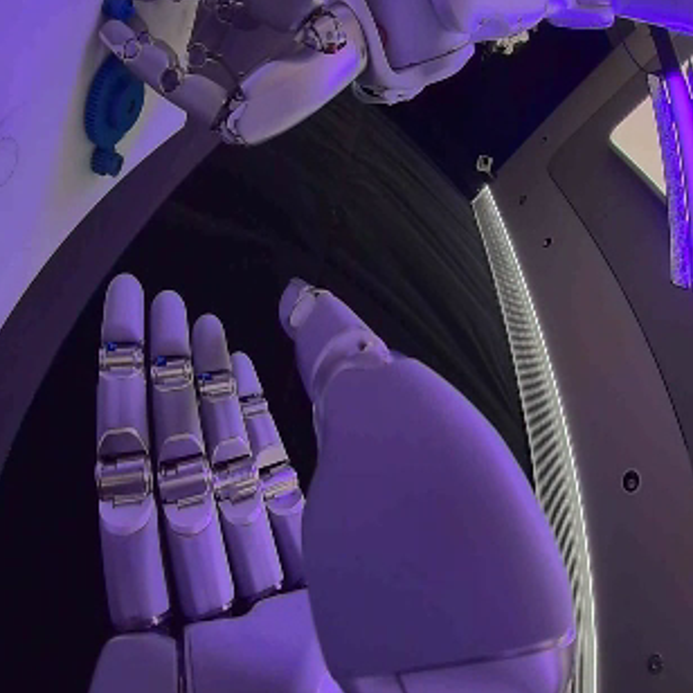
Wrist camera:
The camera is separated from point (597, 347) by 1.404 m.
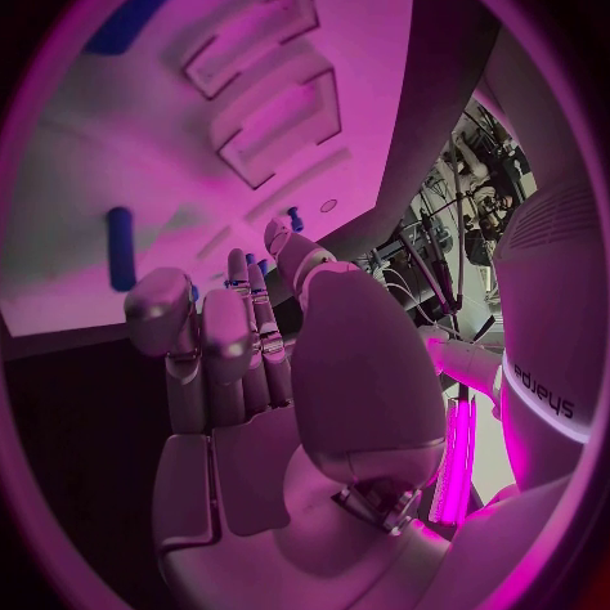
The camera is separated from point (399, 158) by 0.171 m.
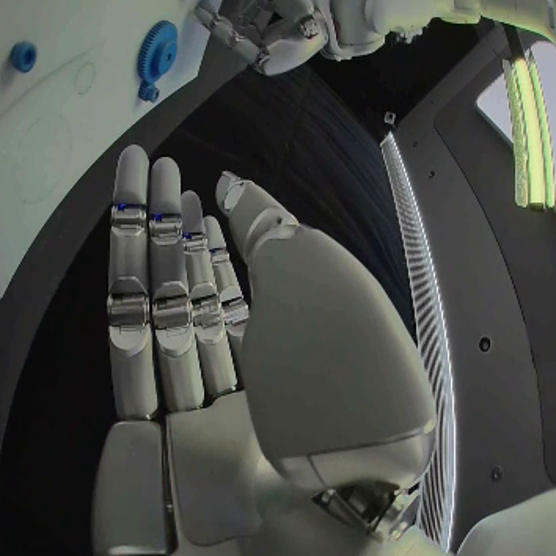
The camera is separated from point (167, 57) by 0.166 m.
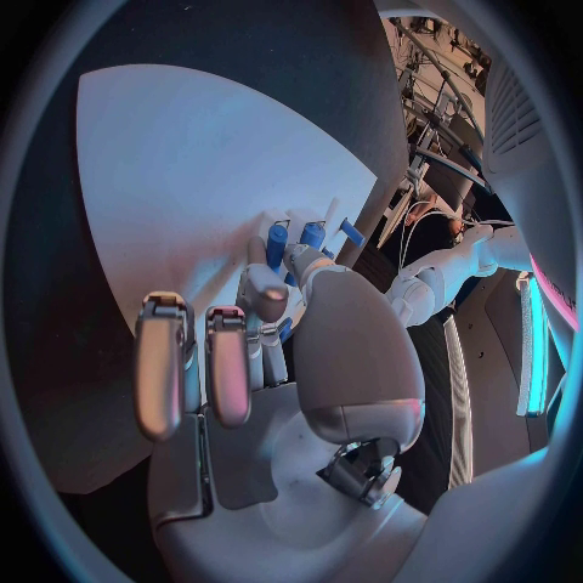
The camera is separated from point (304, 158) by 0.116 m.
